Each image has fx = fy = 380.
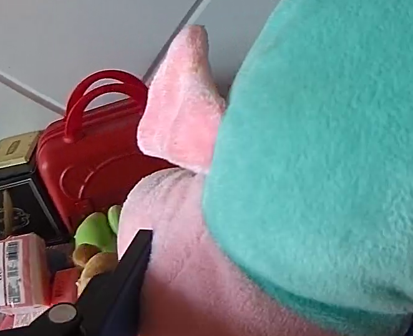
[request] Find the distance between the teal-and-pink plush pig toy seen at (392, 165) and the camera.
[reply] 6.5cm.
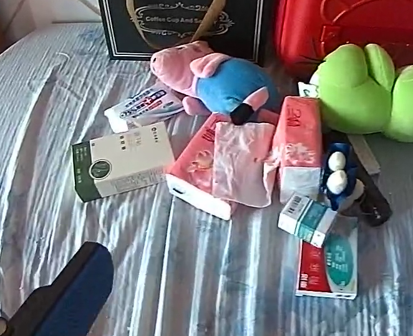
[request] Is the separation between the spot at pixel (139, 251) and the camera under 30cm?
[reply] No.
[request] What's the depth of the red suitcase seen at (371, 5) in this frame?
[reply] 45.9cm.
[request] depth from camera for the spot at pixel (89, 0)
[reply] 71.9cm.
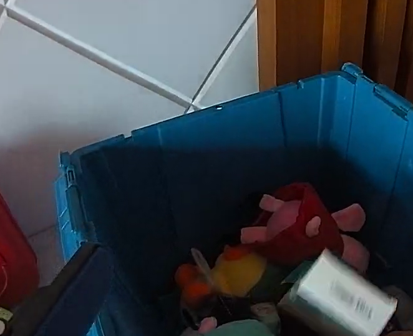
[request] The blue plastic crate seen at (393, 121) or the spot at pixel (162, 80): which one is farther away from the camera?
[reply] The spot at pixel (162, 80).
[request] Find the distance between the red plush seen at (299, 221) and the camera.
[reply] 45.4cm.
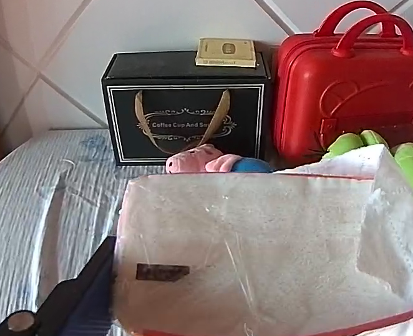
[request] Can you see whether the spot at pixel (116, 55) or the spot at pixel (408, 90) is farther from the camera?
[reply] The spot at pixel (116, 55).
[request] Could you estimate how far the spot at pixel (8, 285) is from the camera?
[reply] 50.9cm.
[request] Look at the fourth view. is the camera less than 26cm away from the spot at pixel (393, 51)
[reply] No.
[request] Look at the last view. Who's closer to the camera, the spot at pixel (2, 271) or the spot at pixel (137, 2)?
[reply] The spot at pixel (2, 271).
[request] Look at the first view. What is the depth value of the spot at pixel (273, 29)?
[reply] 7.8cm.
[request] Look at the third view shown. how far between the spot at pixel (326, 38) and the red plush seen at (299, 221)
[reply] 41.2cm.
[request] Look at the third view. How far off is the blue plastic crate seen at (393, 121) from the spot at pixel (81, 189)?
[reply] 36.7cm.
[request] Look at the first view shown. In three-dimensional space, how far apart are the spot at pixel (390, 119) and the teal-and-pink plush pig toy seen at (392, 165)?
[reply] 0.8cm.
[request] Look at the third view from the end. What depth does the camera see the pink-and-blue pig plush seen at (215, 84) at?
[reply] 51.4cm.
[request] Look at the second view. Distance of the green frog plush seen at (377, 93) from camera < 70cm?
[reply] Yes.
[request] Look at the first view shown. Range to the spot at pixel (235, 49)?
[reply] 70.2cm.
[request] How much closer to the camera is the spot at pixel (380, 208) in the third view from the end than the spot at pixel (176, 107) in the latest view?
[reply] 18.2cm.
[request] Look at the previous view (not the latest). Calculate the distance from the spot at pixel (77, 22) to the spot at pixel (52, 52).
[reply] 6.3cm.
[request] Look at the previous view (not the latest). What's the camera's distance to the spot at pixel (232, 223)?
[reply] 56.0cm.
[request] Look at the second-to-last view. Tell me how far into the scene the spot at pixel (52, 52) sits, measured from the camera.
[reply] 57.4cm.
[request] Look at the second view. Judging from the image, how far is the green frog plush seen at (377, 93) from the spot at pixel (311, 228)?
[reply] 20.6cm.
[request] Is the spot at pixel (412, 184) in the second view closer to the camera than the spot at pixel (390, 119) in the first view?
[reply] No.
